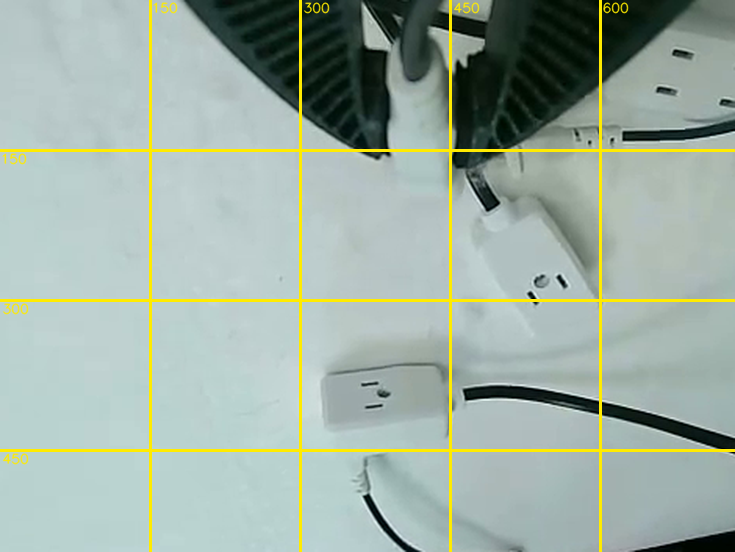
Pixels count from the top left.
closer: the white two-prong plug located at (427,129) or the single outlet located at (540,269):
white two-prong plug
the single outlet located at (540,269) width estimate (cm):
2.9
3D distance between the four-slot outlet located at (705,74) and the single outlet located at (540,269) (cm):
8.2
